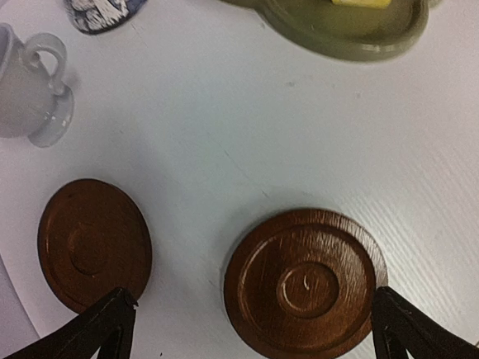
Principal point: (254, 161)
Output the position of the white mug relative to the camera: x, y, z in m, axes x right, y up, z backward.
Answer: (-0.166, 0.046, -0.165)
